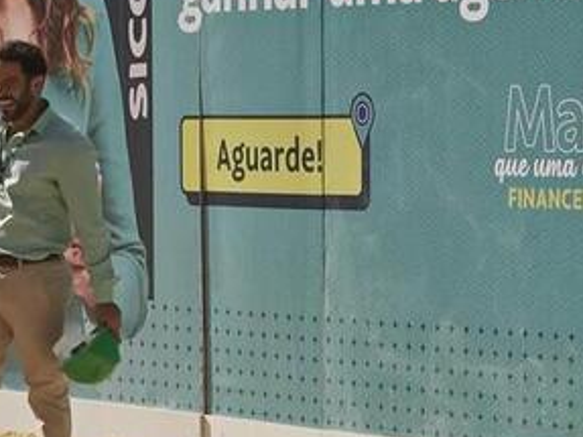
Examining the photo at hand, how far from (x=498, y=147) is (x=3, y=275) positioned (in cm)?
229

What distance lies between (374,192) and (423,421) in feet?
3.40

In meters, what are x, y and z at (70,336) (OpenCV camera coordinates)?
(-1.04, 0.55, 26.41)

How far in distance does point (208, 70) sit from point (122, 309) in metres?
1.47

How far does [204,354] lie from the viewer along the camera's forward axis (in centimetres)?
2491

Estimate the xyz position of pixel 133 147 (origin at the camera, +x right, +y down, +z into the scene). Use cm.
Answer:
(-72, -32, 2561)

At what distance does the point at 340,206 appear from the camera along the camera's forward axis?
77.0ft

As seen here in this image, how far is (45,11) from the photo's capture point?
26.5m

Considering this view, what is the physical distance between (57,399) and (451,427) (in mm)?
2103

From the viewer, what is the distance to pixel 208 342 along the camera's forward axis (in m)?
24.9

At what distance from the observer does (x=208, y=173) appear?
978 inches

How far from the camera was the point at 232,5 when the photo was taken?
24368 mm

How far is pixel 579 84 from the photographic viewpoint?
69.6 ft

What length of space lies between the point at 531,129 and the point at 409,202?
1.24 m

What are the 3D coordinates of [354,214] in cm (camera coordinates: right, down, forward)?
(26, -2, 2332)

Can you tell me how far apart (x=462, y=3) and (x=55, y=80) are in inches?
178

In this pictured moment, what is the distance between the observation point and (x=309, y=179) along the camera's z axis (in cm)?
2379

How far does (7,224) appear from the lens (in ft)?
67.8
